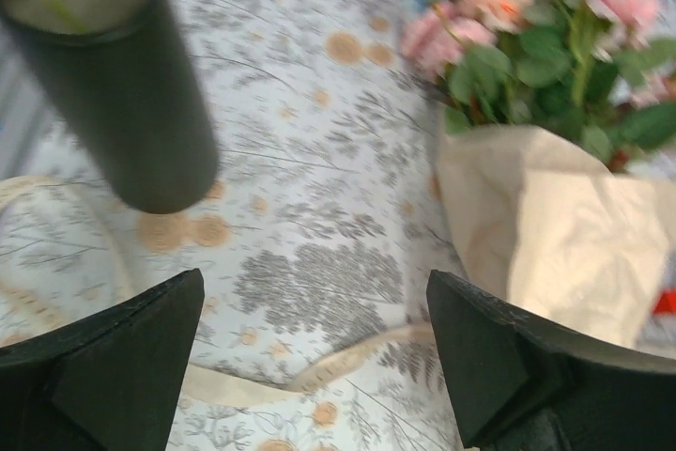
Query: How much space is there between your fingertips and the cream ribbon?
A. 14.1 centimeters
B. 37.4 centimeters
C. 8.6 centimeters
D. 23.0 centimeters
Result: D.
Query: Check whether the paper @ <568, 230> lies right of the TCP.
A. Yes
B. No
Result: A.
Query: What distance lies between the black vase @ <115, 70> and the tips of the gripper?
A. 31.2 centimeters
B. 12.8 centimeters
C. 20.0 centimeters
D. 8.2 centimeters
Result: B.
